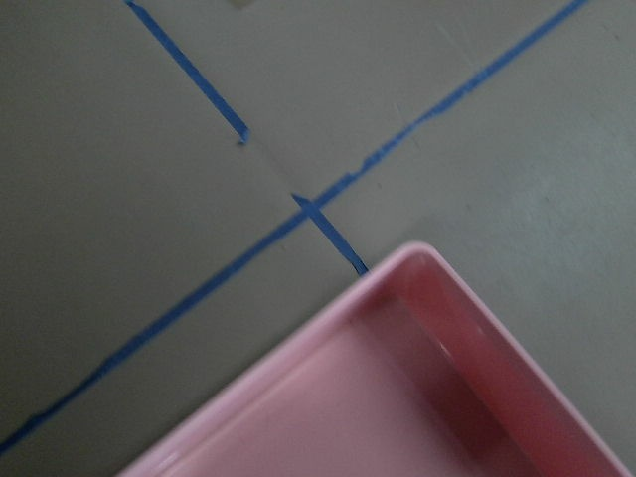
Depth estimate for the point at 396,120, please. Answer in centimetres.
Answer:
40 cm
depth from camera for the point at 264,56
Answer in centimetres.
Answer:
42 cm
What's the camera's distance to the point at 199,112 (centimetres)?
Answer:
41 cm
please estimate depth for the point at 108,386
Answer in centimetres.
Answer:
34 cm
